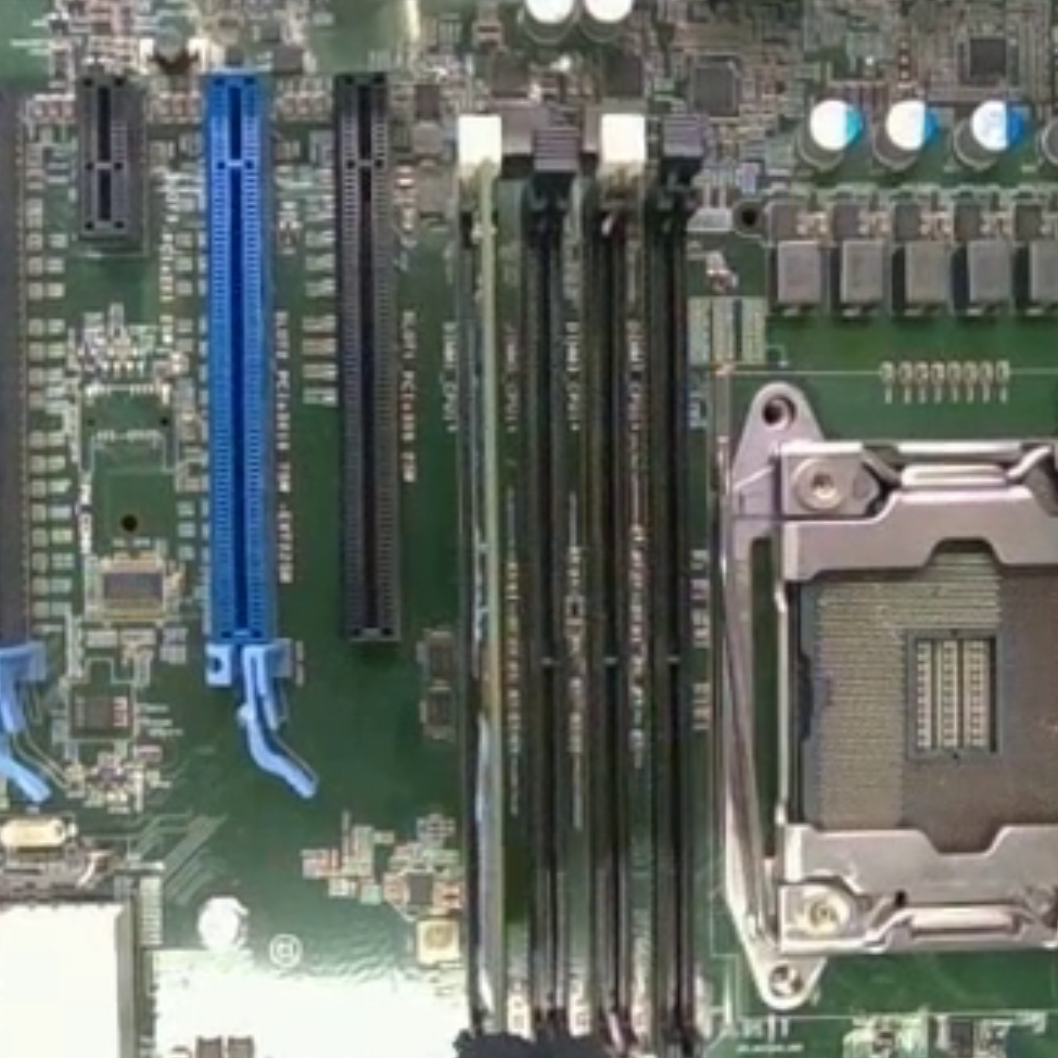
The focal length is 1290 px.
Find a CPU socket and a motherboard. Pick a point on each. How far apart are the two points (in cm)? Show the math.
CPU socket: pixel (965, 763), depth ≈ 21.3 cm
Motherboard: pixel (646, 437), depth ≈ 21.3 cm
Difference in the image plane ≈ 7.6 cm
Depth difference = 21.3 − 21.3 = 0.0 cm
Distance = √(difference in the image plane² + depth difference²) = √(7.6² + 0.0²) = 7.6 cm
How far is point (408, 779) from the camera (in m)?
0.214
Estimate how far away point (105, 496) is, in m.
0.213
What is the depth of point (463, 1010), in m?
0.215
